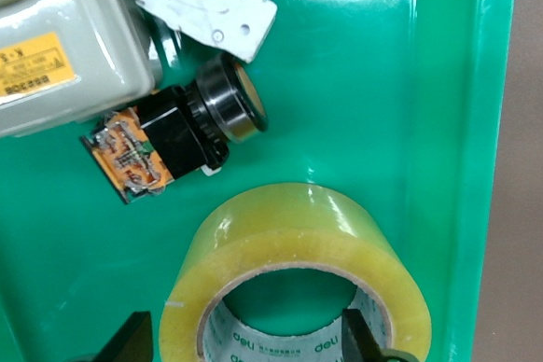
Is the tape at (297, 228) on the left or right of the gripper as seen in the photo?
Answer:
right
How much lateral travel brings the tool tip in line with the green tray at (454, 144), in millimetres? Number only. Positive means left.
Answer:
-86
